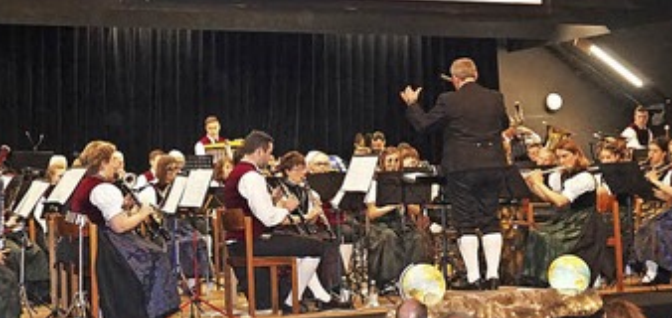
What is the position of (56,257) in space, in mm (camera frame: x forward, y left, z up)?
(7937, 1849, -654)

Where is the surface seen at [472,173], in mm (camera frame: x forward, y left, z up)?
(8127, -902, -97)

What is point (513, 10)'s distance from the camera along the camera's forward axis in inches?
358

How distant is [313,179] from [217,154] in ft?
12.5

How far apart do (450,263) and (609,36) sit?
805 cm

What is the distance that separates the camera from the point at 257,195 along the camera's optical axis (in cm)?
775

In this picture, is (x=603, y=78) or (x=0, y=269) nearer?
(x=0, y=269)

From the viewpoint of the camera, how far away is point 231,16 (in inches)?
605

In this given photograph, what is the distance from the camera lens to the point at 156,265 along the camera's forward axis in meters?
7.53

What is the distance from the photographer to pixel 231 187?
7.85 metres

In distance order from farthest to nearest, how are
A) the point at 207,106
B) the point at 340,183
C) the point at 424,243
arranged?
the point at 207,106
the point at 424,243
the point at 340,183

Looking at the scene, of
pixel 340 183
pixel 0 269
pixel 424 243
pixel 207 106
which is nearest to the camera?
pixel 0 269

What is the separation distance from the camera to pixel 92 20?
48.2 ft

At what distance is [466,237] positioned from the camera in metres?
8.39

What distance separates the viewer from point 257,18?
50.5 ft

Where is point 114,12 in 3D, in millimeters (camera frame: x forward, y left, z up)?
(14620, 2714, 1788)

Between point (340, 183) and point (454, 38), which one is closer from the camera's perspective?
point (340, 183)

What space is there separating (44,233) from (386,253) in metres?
2.72

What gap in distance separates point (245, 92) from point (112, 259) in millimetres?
9365

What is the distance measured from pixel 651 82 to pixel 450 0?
28.3 feet

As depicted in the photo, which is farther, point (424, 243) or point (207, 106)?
point (207, 106)

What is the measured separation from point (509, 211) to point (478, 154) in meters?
2.04

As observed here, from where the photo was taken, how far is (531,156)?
1047cm
